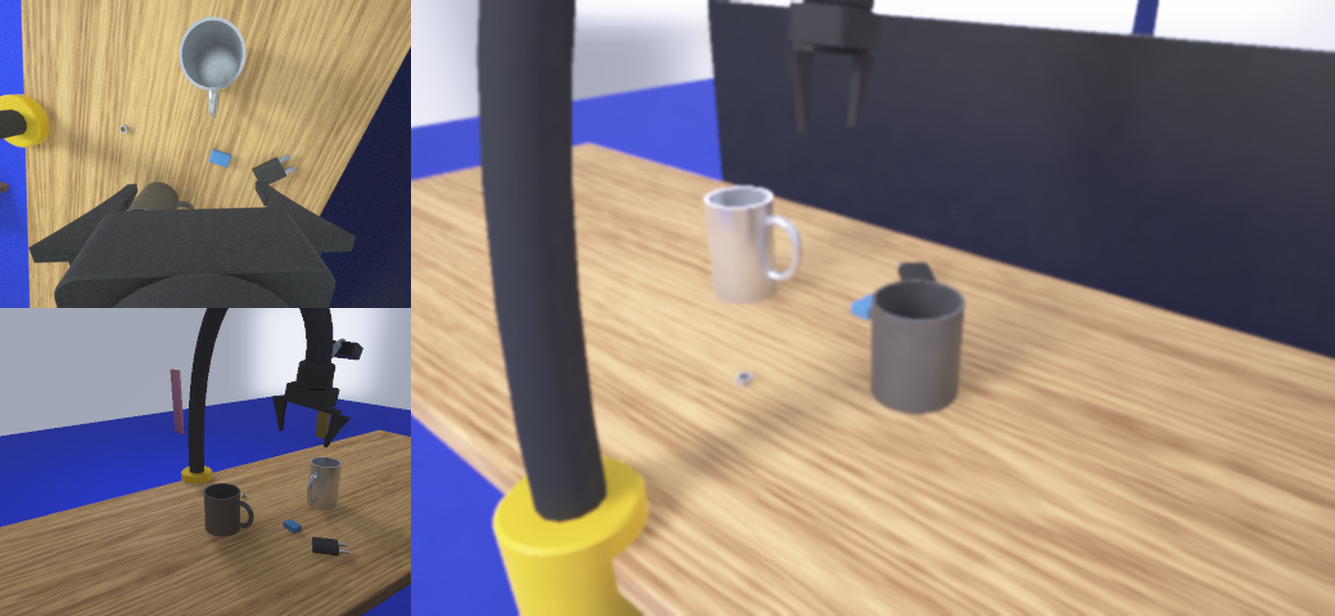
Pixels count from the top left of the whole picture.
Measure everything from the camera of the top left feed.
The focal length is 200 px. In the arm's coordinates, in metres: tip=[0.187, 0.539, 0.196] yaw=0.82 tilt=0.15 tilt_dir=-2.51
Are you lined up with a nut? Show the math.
Nut: at (122, 130)
Where the gripper would land: (212, 135)
Offset right in the image ≈ -0.154 m
Offset up in the image ≈ 0.007 m
Image right, in the arm's axes = (cos(yaw), sin(yaw)) = (cos(0.82), sin(0.82)) = (0.682, 0.731)
Image up, in the arm's axes = (-sin(yaw), cos(yaw)) = (-0.731, 0.682)
Move = offset right * image right + offset up * image up = -0.154 * (0.682, 0.731) + 0.007 * (-0.731, 0.682) = (-0.110, -0.108) m
Target = tip + move = (0.187, 0.539) + (-0.110, -0.108) = (0.077, 0.431) m
Distance to move = sqrt((-0.110)^2 + (-0.108)^2) = 0.154 m
Lined up (within 0.02 m)? 0.154 >= 0.02, so no
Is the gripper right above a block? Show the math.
Block: at (220, 158)
Where the gripper would land: (212, 135)
Offset right in the image ≈ 0.013 m
Offset up in the image ≈ -0.034 m
Image right, in the arm's axes = (cos(yaw), sin(yaw)) = (cos(0.82), sin(0.82)) = (0.682, 0.731)
Image up, in the arm's axes = (-sin(yaw), cos(yaw)) = (-0.731, 0.682)
Move = offset right * image right + offset up * image up = 0.013 * (0.682, 0.731) + (-0.034) * (-0.731, 0.682) = (0.034, -0.014) m
Target = tip + move = (0.187, 0.539) + (0.034, -0.014) = (0.221, 0.525) m
Distance to move = sqrt(0.034^2 + (-0.014)^2) = 0.037 m
Lined up (within 0.02 m)? 0.037 >= 0.02, so no
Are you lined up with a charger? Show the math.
Charger: at (272, 170)
Where the gripper would land: (212, 135)
Offset right in the image ≈ 0.096 m
Offset up in the image ≈ -0.050 m
Image right, in the arm's axes = (cos(yaw), sin(yaw)) = (cos(0.82), sin(0.82)) = (0.682, 0.731)
Image up, in the arm's axes = (-sin(yaw), cos(yaw)) = (-0.731, 0.682)
Move = offset right * image right + offset up * image up = 0.096 * (0.682, 0.731) + (-0.050) * (-0.731, 0.682) = (0.102, 0.036) m
Target = tip + move = (0.187, 0.539) + (0.102, 0.036) = (0.289, 0.575) m
Distance to move = sqrt(0.102^2 + 0.036^2) = 0.108 m
Lined up (within 0.02 m)? 0.108 >= 0.02, so no
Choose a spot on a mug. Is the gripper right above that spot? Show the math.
Mug: at (212, 57)
Where the gripper would land: (212, 135)
Offset right in the image ≈ -0.002 m
Offset up in the image ≈ 0.118 m
Image right, in the arm's axes = (cos(yaw), sin(yaw)) = (cos(0.82), sin(0.82)) = (0.682, 0.731)
Image up, in the arm's axes = (-sin(yaw), cos(yaw)) = (-0.731, 0.682)
Move = offset right * image right + offset up * image up = -0.002 * (0.682, 0.731) + 0.118 * (-0.731, 0.682) = (-0.088, 0.079) m
Target = tip + move = (0.187, 0.539) + (-0.088, 0.079) = (0.099, 0.618) m
Distance to move = sqrt((-0.088)^2 + 0.079^2) = 0.118 m
Lined up (within 0.02 m)? 0.118 >= 0.02, so no
